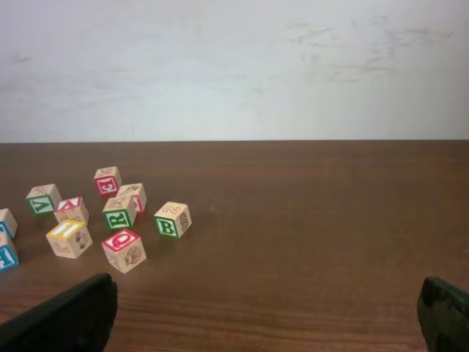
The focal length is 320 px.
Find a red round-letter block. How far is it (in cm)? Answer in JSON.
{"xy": [124, 250], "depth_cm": 32.8}
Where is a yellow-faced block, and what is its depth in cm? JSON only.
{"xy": [68, 238], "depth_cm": 34.8}
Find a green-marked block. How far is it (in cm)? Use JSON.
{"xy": [170, 224], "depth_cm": 37.3}
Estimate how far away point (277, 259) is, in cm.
34.3
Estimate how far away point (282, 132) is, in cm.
62.2
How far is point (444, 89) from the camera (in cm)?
55.5
